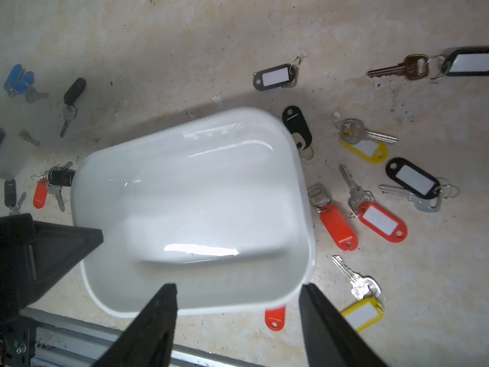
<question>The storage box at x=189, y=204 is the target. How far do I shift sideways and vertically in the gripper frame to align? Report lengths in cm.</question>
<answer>It's 5.5 cm to the left and 5.8 cm down.</answer>
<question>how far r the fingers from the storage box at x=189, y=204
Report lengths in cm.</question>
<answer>Distance is 17.7 cm.</answer>
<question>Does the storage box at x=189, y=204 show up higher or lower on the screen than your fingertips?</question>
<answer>In the shot, the storage box at x=189, y=204 appears higher than the fingertips.</answer>
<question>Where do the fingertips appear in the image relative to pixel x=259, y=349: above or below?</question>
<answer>The fingertips appear above pixel x=259, y=349 in the image.</answer>
